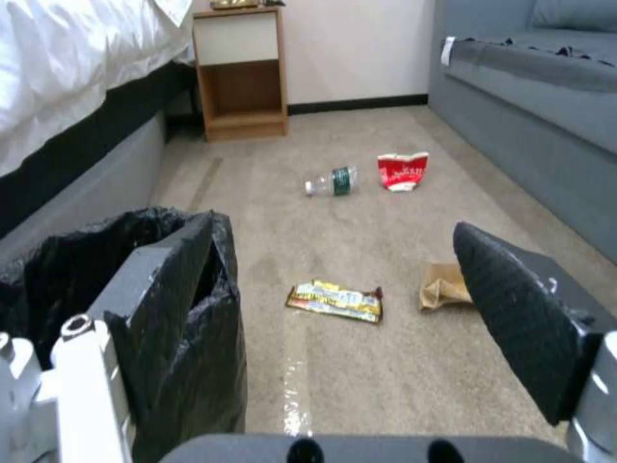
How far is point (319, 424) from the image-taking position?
489 millimetres

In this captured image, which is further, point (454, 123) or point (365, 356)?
point (454, 123)

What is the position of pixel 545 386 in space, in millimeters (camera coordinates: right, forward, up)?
(66, 86, -32)

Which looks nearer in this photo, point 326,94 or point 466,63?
point 466,63

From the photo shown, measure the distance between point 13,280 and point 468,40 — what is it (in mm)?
1481

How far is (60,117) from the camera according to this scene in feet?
2.078

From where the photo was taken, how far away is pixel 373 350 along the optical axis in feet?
1.926

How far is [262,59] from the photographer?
1.439 metres

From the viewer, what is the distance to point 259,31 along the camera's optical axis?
138.6cm

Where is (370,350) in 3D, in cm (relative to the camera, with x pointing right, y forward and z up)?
(11.8, 58.7, -16.8)

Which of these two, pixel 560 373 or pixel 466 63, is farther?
pixel 466 63

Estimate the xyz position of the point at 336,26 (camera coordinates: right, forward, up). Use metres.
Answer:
(0.154, 1.680, 0.829)

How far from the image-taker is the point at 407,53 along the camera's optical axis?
5.714 ft

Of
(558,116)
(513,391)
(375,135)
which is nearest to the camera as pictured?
(513,391)

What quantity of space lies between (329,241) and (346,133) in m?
0.792

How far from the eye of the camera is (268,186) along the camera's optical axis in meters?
1.143

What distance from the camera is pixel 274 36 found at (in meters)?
1.400

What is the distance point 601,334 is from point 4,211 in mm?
765

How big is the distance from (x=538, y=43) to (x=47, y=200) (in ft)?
4.427

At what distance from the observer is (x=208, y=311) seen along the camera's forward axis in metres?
0.250

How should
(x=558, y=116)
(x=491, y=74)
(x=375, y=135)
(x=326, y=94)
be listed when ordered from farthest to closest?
(x=326, y=94) > (x=375, y=135) > (x=491, y=74) > (x=558, y=116)

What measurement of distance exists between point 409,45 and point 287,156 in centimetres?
92.0

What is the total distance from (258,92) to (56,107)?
48.66 inches
